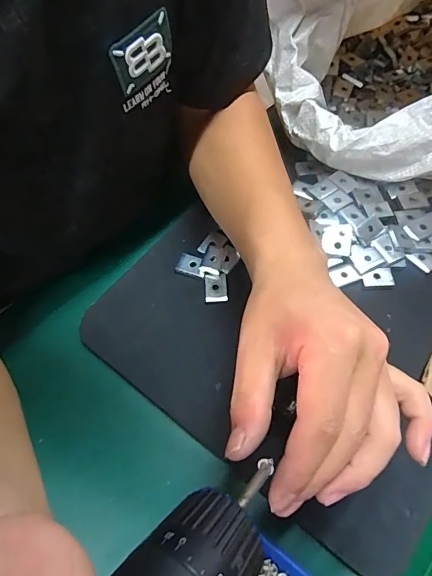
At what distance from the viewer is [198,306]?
351mm

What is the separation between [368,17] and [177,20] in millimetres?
299

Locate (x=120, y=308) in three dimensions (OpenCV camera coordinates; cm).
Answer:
(-8.5, 1.8, 35.2)

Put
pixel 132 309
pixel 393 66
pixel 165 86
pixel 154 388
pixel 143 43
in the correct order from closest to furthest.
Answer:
pixel 143 43
pixel 165 86
pixel 154 388
pixel 132 309
pixel 393 66

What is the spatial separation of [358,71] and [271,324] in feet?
1.400

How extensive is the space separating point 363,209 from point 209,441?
26.3 centimetres

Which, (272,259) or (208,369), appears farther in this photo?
(208,369)

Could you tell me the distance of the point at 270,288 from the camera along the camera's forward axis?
22.6 centimetres

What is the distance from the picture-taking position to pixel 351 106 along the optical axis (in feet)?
1.546

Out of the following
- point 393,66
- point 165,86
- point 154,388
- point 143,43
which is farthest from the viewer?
point 393,66

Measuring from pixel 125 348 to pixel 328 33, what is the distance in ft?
1.242

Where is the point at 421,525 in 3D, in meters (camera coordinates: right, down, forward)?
(0.138, 0.159, 0.266)

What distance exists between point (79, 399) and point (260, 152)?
9.43 inches

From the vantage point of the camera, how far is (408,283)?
35.7 cm

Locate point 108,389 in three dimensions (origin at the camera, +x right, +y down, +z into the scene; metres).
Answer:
(-0.089, 0.083, 0.325)

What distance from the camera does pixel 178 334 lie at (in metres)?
0.341

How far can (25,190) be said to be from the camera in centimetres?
24.6

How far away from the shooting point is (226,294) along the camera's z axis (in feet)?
1.153

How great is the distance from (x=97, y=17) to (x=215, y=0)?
87 mm

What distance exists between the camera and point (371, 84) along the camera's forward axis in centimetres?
49.0

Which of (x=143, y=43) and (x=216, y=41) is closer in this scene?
(x=143, y=43)

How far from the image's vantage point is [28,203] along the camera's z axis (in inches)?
10.03

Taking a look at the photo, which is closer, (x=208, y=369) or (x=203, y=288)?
(x=208, y=369)
